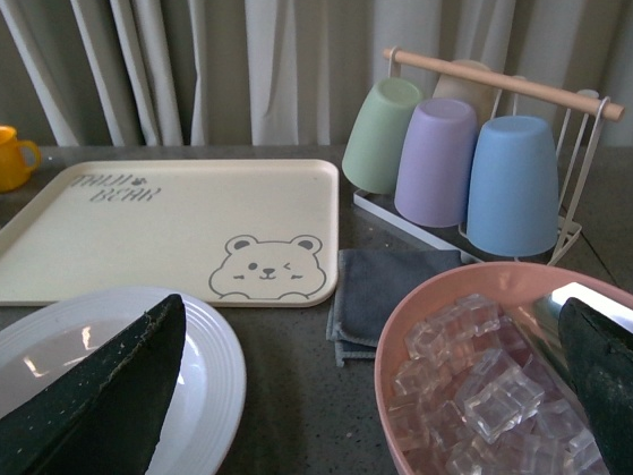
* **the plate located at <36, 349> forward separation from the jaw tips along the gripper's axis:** 7.1 inches
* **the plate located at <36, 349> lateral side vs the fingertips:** left
